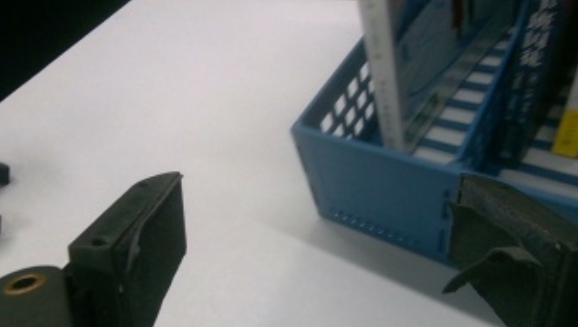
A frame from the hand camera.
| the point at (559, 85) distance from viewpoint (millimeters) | 237 |
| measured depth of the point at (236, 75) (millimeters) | 405 |
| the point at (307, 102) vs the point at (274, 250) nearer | point at (274, 250) |
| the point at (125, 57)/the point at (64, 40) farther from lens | point at (64, 40) |
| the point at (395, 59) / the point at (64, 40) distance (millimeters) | 1287 |
